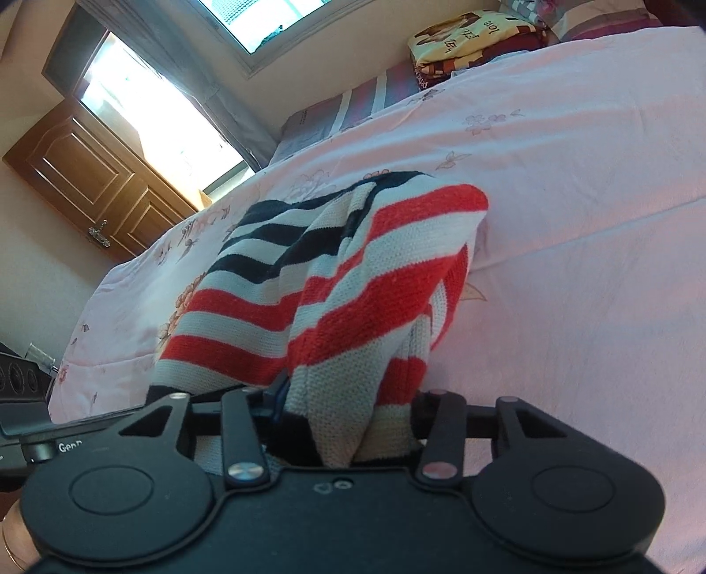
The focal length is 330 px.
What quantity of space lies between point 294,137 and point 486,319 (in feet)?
4.937

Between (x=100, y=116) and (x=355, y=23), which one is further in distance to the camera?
(x=100, y=116)

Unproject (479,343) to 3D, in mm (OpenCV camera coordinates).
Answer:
(64, 20, 148)

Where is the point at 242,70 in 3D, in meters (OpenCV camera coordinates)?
(-0.580, -1.283, 1.434)

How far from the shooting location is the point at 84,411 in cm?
43.2

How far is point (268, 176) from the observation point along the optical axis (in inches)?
16.15

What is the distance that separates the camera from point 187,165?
2524 millimetres

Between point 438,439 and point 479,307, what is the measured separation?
105mm

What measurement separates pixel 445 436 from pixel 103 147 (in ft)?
8.547

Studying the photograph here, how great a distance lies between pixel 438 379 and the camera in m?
0.149

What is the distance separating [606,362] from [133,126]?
284.5 cm

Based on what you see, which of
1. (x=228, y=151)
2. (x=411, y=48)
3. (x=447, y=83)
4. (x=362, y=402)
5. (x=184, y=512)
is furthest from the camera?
(x=228, y=151)

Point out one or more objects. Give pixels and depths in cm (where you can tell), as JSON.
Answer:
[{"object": "pink sheet", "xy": [573, 198], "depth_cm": 15.2}, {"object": "wooden door", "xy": [97, 176], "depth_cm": 163.2}, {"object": "window", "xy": [274, 22]}]

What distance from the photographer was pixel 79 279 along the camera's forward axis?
5.222 feet

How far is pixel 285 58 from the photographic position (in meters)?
1.366

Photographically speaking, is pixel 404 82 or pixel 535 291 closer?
pixel 535 291

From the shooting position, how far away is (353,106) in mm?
1226

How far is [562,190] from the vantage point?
15.9cm
